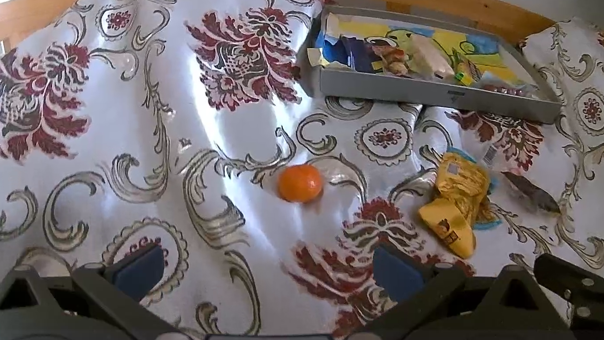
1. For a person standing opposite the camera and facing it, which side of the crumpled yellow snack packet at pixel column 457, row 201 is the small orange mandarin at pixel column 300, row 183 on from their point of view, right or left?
right
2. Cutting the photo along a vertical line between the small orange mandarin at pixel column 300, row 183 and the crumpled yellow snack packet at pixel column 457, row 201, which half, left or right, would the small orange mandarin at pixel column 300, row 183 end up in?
left
